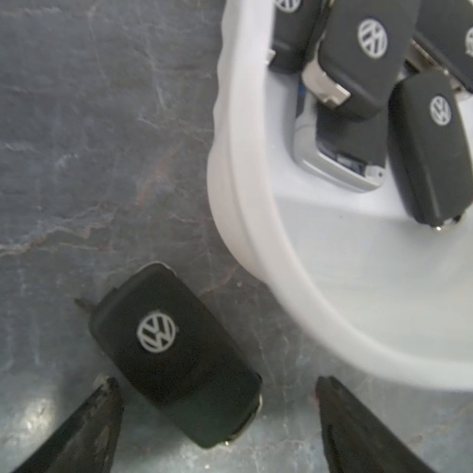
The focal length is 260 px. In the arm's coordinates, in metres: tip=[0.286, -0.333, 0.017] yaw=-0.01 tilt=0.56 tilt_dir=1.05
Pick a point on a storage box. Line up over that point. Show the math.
Storage box: at (235, 184)
Spot straight below the gripper: (218, 388)
Gap right in the picture ≈ -0.013 m (as if seen from straight overhead; perspective puts the point's pixel right of the landing spot)
Gap up in the picture ≈ 0.058 m
Picture right, in the arm's axes = (cos(yaw), sin(yaw)) = (cos(-0.01), sin(-0.01)) = (1.000, -0.010)
Picture up, in the arm's axes = (-sin(yaw), cos(yaw)) = (0.010, 1.000)
Move = gap right × picture right + gap up × picture up = -0.013 × (1.000, -0.010) + 0.058 × (0.010, 1.000) = (-0.012, 0.058) m
Goal = tip + move = (0.286, -0.333) + (-0.012, 0.058) = (0.274, -0.275) m
Length of the move = √((-0.012)² + 0.058²) = 0.059 m
Already lined up (within 0.02 m)? 0.059 ≥ 0.02, so no
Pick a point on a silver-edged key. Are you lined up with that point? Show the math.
Silver-edged key: at (333, 163)
Spot straight below the gripper: (218, 388)
Gap right in the picture ≈ 0.046 m
Gap up in the picture ≈ 0.078 m
Picture right, in the arm's axes = (cos(yaw), sin(yaw)) = (cos(-0.01), sin(-0.01)) = (1.000, -0.010)
Picture up, in the arm's axes = (-sin(yaw), cos(yaw)) = (0.010, 1.000)
Move = gap right × picture right + gap up × picture up = 0.046 × (1.000, -0.010) + 0.078 × (0.010, 1.000) = (0.047, 0.078) m
Goal = tip + move = (0.286, -0.333) + (0.047, 0.078) = (0.333, -0.255) m
Length of the move = √(0.047² + 0.078²) = 0.091 m
Lined up (within 0.02 m)? 0.091 ≥ 0.02, so no
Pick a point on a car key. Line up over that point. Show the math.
Car key: at (170, 351)
Spot straight below the gripper: (218, 388)
Gap right in the picture ≈ -0.017 m
Gap up in the picture ≈ 0.016 m
Picture right, in the arm's axes = (cos(yaw), sin(yaw)) = (cos(-0.01), sin(-0.01)) = (1.000, -0.010)
Picture up, in the arm's axes = (-sin(yaw), cos(yaw)) = (0.010, 1.000)
Move = gap right × picture right + gap up × picture up = -0.017 × (1.000, -0.010) + 0.016 × (0.010, 1.000) = (-0.017, 0.016) m
Goal = tip + move = (0.286, -0.333) + (-0.017, 0.016) = (0.269, -0.317) m
Length of the move = √((-0.017)² + 0.016²) = 0.023 m
Already lined up (within 0.02 m)? 0.023 ≥ 0.02, so no
